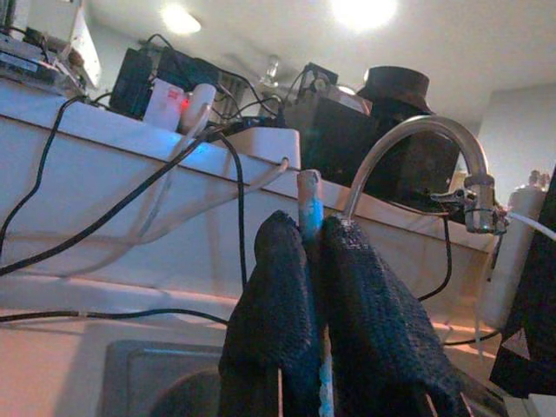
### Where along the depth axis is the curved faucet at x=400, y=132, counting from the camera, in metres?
about 0.430 metres

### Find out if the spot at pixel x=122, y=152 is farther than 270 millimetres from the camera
yes

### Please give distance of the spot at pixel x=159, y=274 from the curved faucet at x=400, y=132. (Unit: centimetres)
about 35.7 centimetres

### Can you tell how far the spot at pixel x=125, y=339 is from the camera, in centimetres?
about 39.0 centimetres

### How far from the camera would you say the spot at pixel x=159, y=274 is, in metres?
about 0.461 metres

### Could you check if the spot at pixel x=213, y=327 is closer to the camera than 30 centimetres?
no

